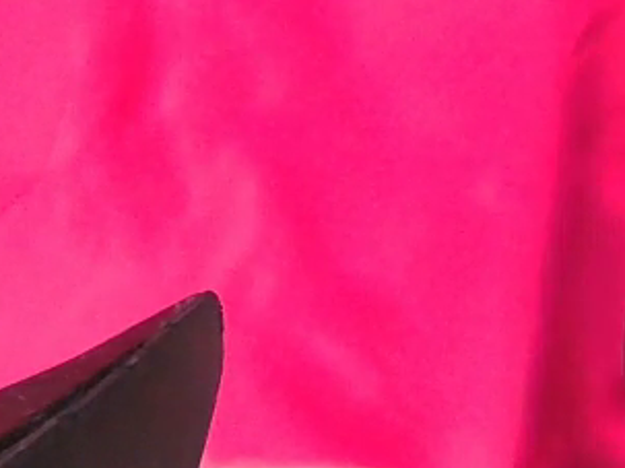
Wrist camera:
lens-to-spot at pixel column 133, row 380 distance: 11.3 cm.
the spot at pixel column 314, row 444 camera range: 27.4 cm.
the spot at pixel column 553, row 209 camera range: 22.8 cm.
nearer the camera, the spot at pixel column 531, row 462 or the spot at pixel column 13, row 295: The spot at pixel column 531, row 462.
